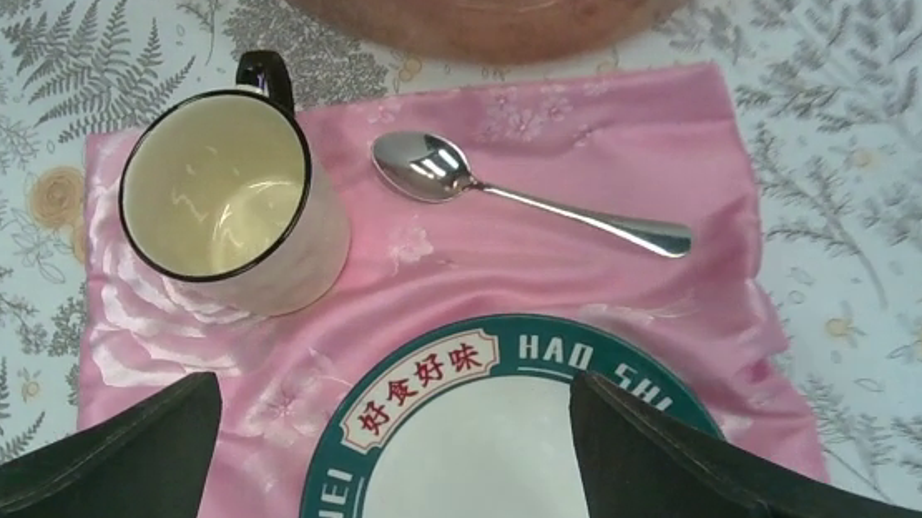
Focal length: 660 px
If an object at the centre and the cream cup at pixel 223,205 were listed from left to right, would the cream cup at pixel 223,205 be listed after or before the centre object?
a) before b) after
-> a) before
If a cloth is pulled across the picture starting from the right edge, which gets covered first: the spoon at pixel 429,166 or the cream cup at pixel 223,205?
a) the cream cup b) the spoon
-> b) the spoon
